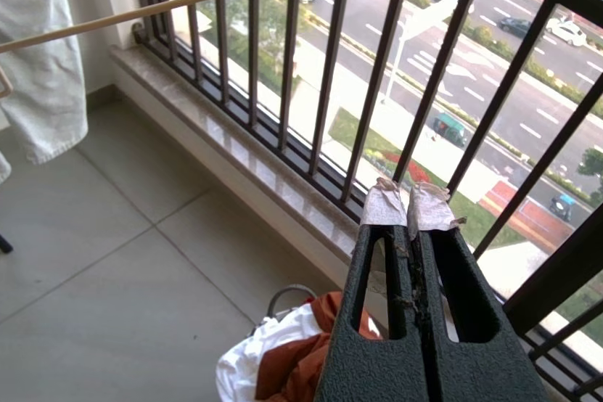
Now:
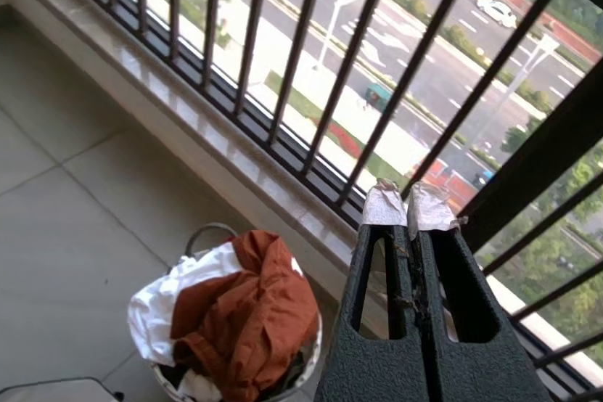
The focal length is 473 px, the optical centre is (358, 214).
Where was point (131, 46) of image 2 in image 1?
[215, 115]
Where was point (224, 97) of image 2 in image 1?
[300, 158]
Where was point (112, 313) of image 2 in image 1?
[201, 368]
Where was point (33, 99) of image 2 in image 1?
[132, 167]
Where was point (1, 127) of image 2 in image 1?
[106, 194]
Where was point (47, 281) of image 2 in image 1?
[145, 336]
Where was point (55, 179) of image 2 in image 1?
[151, 240]
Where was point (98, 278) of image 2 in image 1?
[188, 333]
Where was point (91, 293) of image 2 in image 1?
[182, 348]
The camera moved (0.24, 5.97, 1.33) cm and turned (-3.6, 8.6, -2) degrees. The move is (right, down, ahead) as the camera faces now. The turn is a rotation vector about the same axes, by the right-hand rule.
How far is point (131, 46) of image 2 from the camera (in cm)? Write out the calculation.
Match in image 1: (215, 115)
Lens distortion: small
With the camera's turn undone = (215, 115) rotated by (3.6, -8.6, 2) degrees = (135, 70)
Disparity in y = 70 - 46 = 24 px
Pixels from centre = 70 - 214 = -144 px
Depth = (focal length × move down - pixels from centre × move ahead) / disparity = (473 × 5.97 - (-144) × 1.33) / 24 = (2823.81 - (-191.52)) / 24 = 3015.33 / 24 = 125.6 cm
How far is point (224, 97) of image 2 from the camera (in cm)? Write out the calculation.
Match in image 1: (300, 158)
Lens distortion: small
With the camera's turn undone = (300, 158) rotated by (3.6, -8.6, 2) degrees = (228, 122)
Disparity in y = 122 - 97 = 25 px
Pixels from centre = 122 - 214 = -92 px
Depth = (focal length × move down - pixels from centre × move ahead) / disparity = (473 × 5.97 - (-92) × 1.33) / 25 = (2823.81 - (-122.36)) / 25 = 2946.17 / 25 = 117.8 cm
